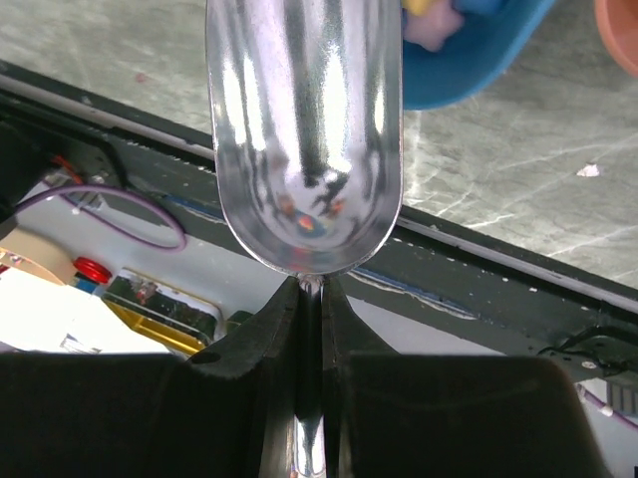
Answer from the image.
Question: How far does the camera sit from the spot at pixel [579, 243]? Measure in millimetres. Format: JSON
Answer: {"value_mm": 231}

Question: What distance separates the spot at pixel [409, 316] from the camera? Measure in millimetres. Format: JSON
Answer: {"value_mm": 379}

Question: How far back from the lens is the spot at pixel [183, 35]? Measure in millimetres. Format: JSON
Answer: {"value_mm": 214}

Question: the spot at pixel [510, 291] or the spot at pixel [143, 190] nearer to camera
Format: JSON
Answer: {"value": "spot at pixel [510, 291]"}

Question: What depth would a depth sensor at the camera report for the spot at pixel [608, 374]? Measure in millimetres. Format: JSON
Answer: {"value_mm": 326}

